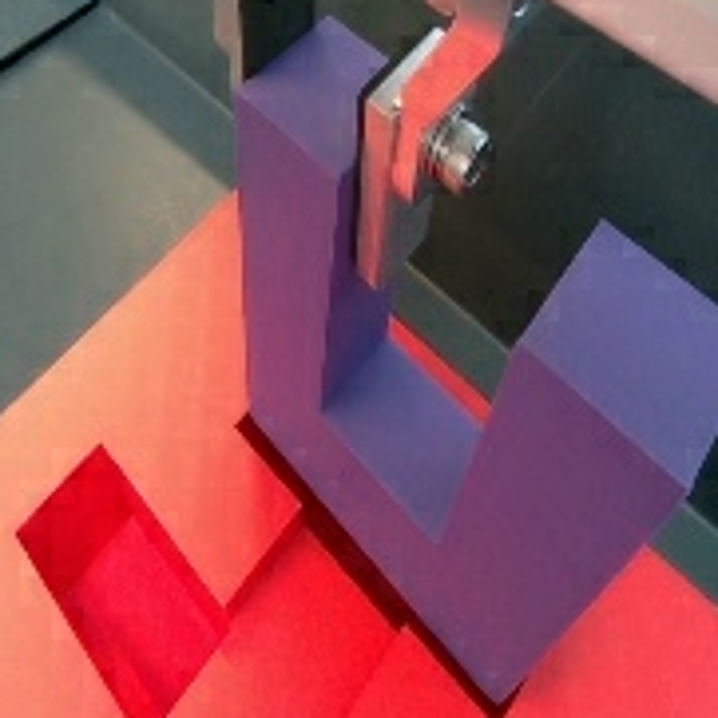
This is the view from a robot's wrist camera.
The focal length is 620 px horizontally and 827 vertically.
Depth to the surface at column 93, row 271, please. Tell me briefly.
30.0 cm from the camera.
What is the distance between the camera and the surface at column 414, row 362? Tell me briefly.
Around 19.0 cm.
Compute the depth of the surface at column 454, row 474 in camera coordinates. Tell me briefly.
Close to 17.5 cm.
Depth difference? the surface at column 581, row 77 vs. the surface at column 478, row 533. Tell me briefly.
8.8 cm farther.
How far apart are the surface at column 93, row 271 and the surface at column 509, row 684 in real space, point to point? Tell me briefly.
About 23.7 cm, straight-line.
